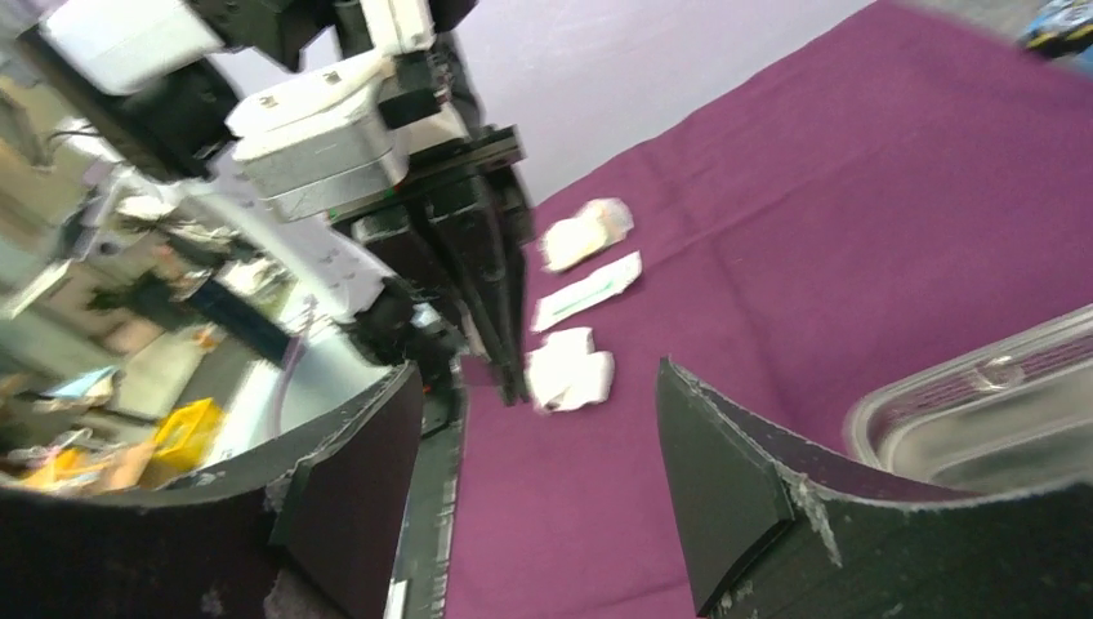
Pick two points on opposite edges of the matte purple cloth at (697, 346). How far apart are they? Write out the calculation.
Actual size ≈ 62.3 cm
Edges: (453, 538), (1052, 68)
Apparent size = √((1052 - 453)² + (538 - 68)²) = 761 px
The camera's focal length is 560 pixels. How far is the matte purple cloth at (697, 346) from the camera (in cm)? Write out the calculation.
Depth = focal length × actual size / apparent size = 560 × 62.3 / 761 = 45.8 cm
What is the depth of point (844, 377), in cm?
37.6
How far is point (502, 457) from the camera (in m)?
0.522
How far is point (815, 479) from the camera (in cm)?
7.3
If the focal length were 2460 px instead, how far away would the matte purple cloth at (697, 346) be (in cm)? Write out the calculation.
Depth = focal length × actual size / apparent size = 2460 × 62.3 / 761 = 201.4 cm
